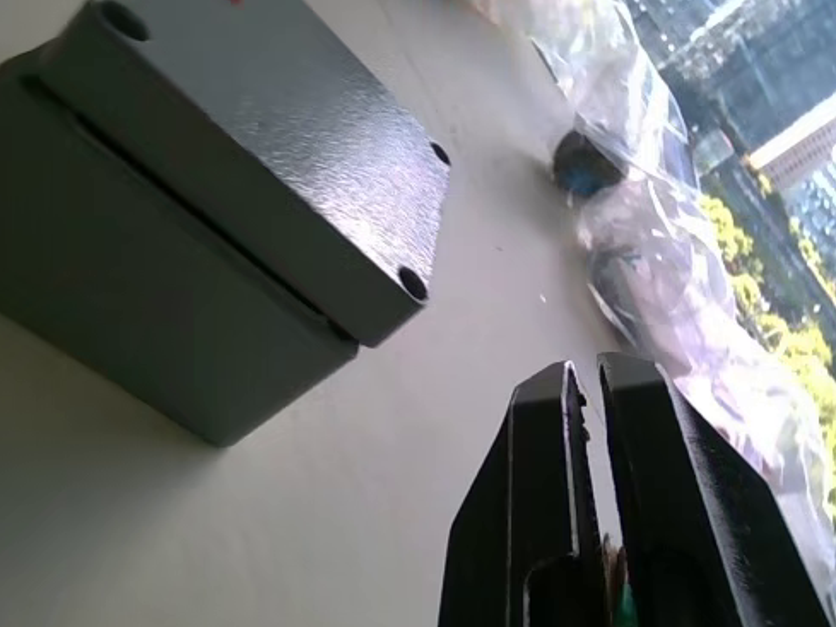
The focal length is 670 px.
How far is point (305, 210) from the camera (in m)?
0.106
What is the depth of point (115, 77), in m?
0.093
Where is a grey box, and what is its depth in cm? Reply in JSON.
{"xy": [202, 199], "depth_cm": 10.4}
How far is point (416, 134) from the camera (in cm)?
16.0
